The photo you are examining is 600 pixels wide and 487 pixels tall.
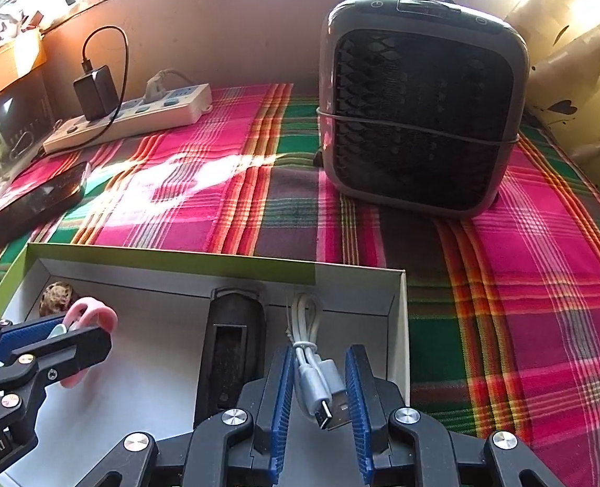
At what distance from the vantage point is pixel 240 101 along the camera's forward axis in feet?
1.202

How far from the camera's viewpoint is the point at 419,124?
0.507 feet

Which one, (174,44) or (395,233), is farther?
(174,44)

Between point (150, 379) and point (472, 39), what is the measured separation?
0.226 meters

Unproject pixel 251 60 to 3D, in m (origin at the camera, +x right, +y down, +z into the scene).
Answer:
(-0.072, -0.267, 0.412)

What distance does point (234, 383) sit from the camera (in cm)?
11.3

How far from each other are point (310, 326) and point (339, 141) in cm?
10.6

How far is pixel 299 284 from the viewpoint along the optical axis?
144 mm

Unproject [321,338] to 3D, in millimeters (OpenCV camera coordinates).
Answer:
(10, 44, 144)

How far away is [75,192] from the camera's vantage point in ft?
0.799

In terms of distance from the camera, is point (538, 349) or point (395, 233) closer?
point (538, 349)

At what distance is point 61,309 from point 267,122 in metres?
0.255

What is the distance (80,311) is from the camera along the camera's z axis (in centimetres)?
13.0

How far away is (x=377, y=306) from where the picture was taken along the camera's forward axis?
0.145 metres

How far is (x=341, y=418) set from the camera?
4.12 inches

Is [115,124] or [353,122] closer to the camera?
[353,122]

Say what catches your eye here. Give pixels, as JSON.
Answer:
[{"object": "bundled white USB cable", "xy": [315, 378]}]

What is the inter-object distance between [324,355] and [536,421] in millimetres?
111
